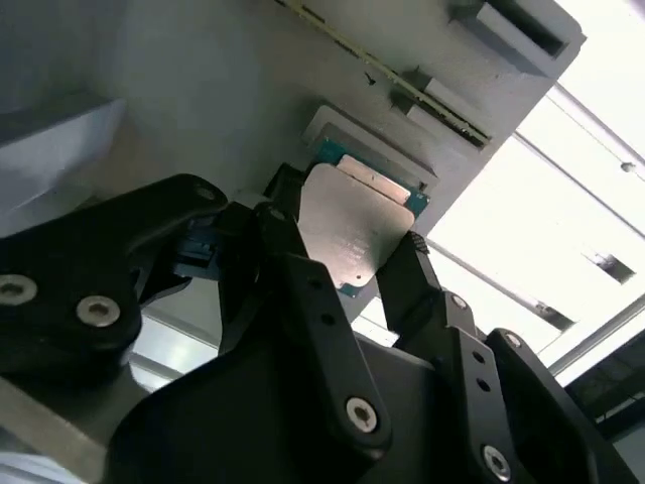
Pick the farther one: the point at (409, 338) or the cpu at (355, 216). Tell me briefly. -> The cpu at (355, 216) is deeper.
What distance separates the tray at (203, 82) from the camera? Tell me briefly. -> 6.1 inches, roughly.
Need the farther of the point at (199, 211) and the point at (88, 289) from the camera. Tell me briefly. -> That's the point at (199, 211).
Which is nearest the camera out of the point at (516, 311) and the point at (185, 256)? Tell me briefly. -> Should be the point at (185, 256).
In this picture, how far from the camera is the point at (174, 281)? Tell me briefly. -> 4.0 inches.
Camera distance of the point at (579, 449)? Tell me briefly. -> It's 3.3 inches away.
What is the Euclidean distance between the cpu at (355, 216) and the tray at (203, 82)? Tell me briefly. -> They're about 3.1 inches apart.
